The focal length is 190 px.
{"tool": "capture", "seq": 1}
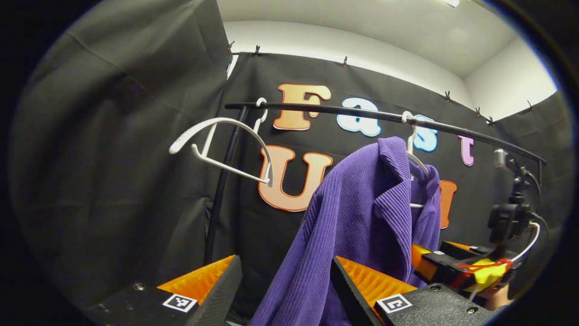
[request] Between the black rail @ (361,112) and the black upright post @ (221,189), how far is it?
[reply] 32.9 cm.
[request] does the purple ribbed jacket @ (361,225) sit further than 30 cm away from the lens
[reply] No.
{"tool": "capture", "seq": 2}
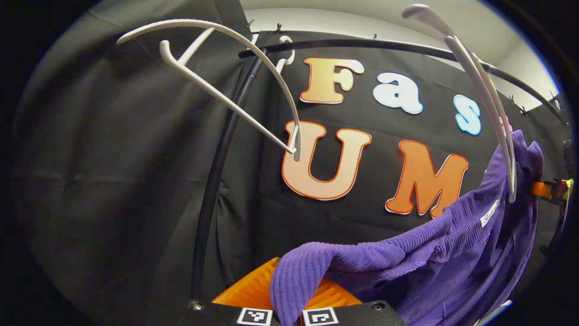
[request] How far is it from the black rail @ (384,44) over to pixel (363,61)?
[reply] 66.4 cm.
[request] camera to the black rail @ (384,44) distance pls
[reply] 19.5 cm.
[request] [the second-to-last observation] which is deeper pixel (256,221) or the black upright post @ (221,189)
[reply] Pixel (256,221).
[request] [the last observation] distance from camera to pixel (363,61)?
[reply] 72.2 cm.
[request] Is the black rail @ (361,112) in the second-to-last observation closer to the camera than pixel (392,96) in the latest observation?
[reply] Yes.
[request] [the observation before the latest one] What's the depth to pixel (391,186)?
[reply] 20.7 cm.
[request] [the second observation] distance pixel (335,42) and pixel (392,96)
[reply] 58.8 cm.
